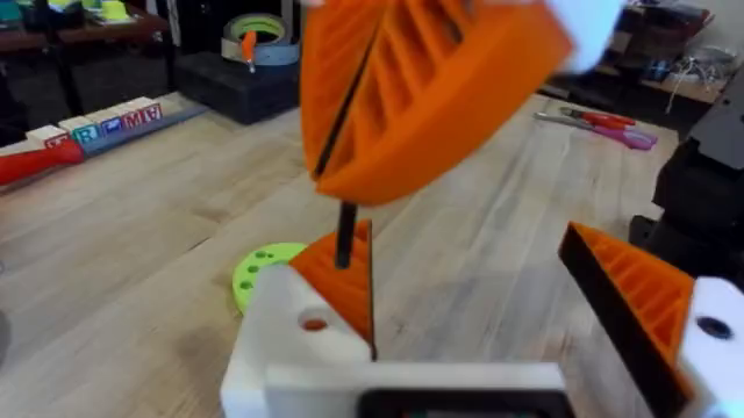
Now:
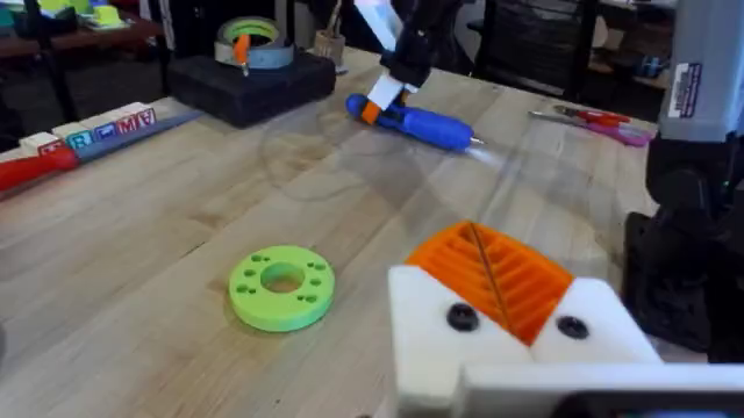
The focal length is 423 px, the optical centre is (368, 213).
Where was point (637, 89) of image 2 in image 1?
[644, 93]
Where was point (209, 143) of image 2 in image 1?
[214, 139]
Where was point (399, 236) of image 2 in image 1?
[402, 235]
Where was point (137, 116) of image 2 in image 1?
[143, 111]
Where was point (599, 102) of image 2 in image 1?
[604, 105]
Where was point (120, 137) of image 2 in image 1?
[126, 132]
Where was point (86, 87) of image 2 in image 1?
[92, 82]
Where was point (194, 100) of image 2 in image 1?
[200, 96]
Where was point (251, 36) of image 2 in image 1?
[258, 33]
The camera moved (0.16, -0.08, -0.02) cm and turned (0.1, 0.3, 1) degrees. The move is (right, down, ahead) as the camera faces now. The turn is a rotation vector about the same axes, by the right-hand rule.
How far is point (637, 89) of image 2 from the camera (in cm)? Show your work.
In image 1: (644, 93)
Lens distortion: small
With the camera's turn undone = (644, 93) rotated by (-0.1, -0.3, -1) degrees = (639, 89)
Shift in x = 639 - 637 = 2 px, too small to triangulate
Estimated depth ≈ 171.7 cm
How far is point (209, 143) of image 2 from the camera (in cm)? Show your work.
In image 1: (214, 139)
Lens distortion: small
With the camera's turn undone = (214, 139) rotated by (-0.1, -0.3, -1) degrees = (210, 142)
Shift in x = 210 - 209 = 1 px, too small to triangulate
Estimated depth ≈ 58.9 cm
